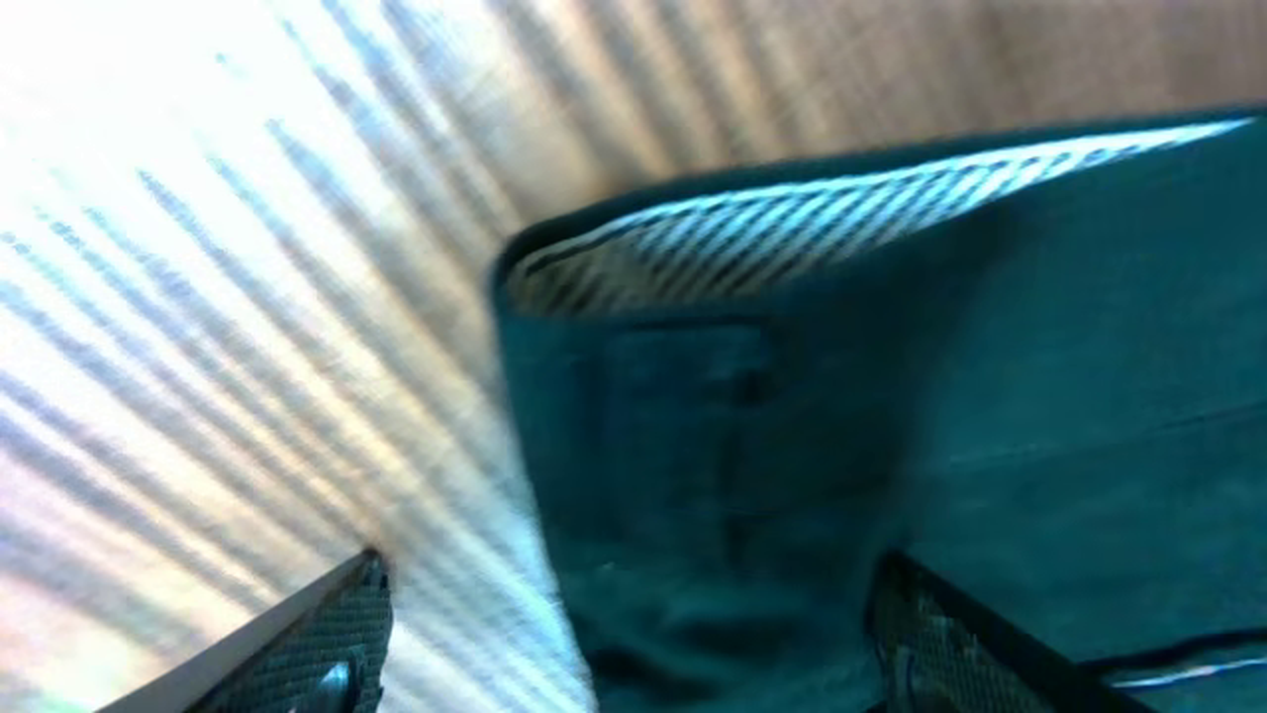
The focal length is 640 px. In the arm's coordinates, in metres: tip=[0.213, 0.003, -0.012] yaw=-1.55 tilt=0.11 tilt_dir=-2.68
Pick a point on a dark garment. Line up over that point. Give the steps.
Dark garment: at (974, 397)
Where the gripper would land: (628, 578)
Offset right in the picture ≈ 0.045 m
Offset up in the picture ≈ 0.031 m
Picture right, in the arm's axes = (cos(yaw), sin(yaw)) = (cos(-1.55), sin(-1.55)) = (0.021, -1.000)
Picture up, in the arm's axes = (-sin(yaw), cos(yaw)) = (1.000, 0.021)
Move = offset right × picture right + offset up × picture up = 0.045 × (0.021, -1.000) + 0.031 × (1.000, 0.021) = (0.032, -0.044) m
New position = tip + move = (0.213, 0.003) + (0.032, -0.044) = (0.245, -0.041) m
Length of the move = √(0.032² + (-0.044)²) = 0.054 m
Lined up already (within 0.02 m)? 0.054 ≥ 0.02, so no
